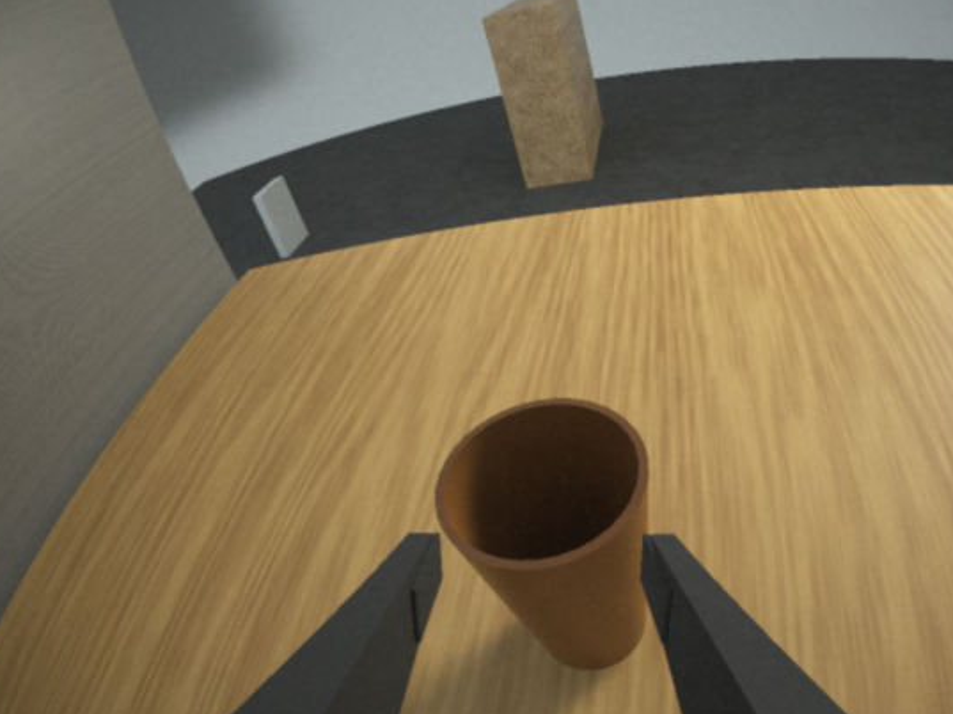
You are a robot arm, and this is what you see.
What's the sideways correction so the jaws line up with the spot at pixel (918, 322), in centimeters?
Centering the tool tip on the spot at pixel (918, 322) calls for a sideways translation of 25.1 cm right.

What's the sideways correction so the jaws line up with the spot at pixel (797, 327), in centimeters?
Centering the tool tip on the spot at pixel (797, 327) calls for a sideways translation of 16.8 cm right.

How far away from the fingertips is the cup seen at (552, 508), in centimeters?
The separation between the fingertips and the cup seen at (552, 508) measures 9.1 cm.

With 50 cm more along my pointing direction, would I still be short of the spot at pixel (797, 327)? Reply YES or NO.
NO

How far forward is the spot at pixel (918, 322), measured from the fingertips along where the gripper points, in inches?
The approach-axis offset between the TCP and the spot at pixel (918, 322) is 8.1 in.

